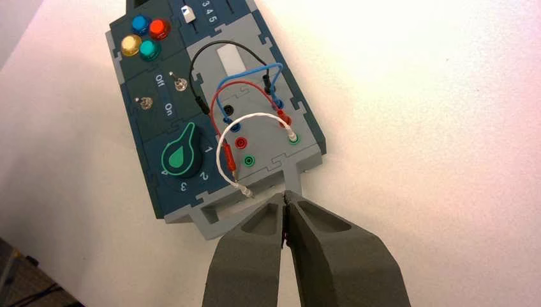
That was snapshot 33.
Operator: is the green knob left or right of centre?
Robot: Left.
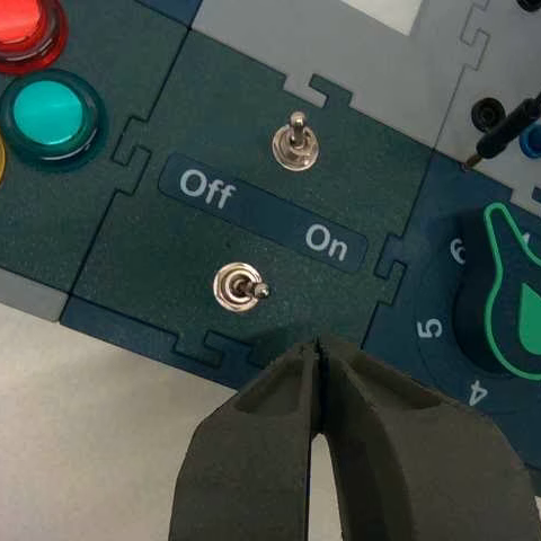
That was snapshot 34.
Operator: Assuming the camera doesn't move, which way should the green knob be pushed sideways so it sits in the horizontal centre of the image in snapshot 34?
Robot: Left.
